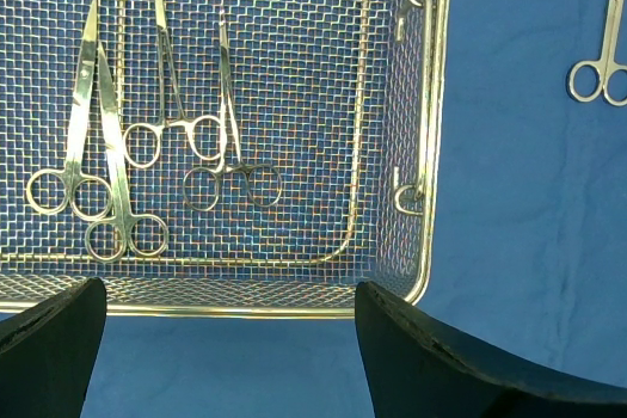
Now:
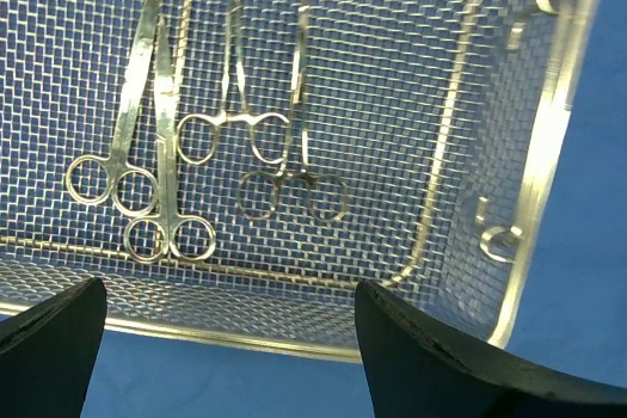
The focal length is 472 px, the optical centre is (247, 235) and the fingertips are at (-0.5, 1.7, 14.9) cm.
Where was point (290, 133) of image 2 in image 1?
[224, 132]
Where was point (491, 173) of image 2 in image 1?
[399, 146]
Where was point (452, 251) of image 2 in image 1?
[380, 221]
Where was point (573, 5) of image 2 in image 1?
out of view
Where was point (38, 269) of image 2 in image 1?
[8, 278]
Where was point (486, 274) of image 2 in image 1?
[406, 231]
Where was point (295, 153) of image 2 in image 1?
[231, 149]
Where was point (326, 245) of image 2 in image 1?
[269, 228]
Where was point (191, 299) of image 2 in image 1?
[152, 290]
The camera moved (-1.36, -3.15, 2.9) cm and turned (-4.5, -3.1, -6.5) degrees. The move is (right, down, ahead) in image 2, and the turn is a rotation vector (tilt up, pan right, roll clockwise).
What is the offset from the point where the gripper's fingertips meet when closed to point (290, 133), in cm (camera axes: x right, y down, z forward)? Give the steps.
Same point in image 1: (224, 132)
Lens distortion: small
Without the rotation = (224, 132) rotated by (4.5, 3.1, 6.5) degrees = (263, 92)
Shift in y = 92 − 133 = -41 px
Pixels from centre = 92 − 235 = -143 px
Depth = (focal length × move down − pixels from centre × move ahead) / shift = (472 × (-3.15) − (-143) × 2.9) / (-41) = (-1486.8 − (-414.7)) / (-41) = -1072.1 / (-41) = 26.1 cm
Right of the camera = (x − centre x) × depth / focal length = (290 − 247) × 26.1 / 472 = 2.4 cm
Down from the camera = (y − centre y) × depth / focal length = (133 − 235) × 26.1 / 472 = -5.6 cm
From the fingertips = (right, down, depth) − fingertips = (2.4, -5.6, 26.1) − (-0.5, 1.7, 14.9) = (2.9, -7.3, 11.2) cm
Between the fingers? no
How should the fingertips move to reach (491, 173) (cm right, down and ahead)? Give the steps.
Same point in image 1: (399, 146)
Lens distortion: small
Without the rotation = (399, 146) rotated by (4.5, 3.1, 6.5) degrees = (442, 125)
Shift in x = 442 − 491 = -49 px
Pixels from centre = 442 − 247 = 195 px
Depth = (focal length × move right − pixels from centre × move ahead) / shift = (472 × (-1.36) − 195 × 2.9) / (-49) = (-641.92 − 565.5) / (-49) = -1207.42 / (-49) = 24.6 cm
Right of the camera = (x − centre x) × depth / focal length = (491 − 247) × 24.6 / 472 = 12.7 cm
Down from the camera = (y − centre y) × depth / focal length = (173 − 235) × 24.6 / 472 = -3.2 cm
From the fingertips = (right, down, depth) − fingertips = (12.7, -3.2, 24.6) − (-0.5, 1.7, 14.9) = (13.2, -4.9, 9.7) cm
Between the fingers? no
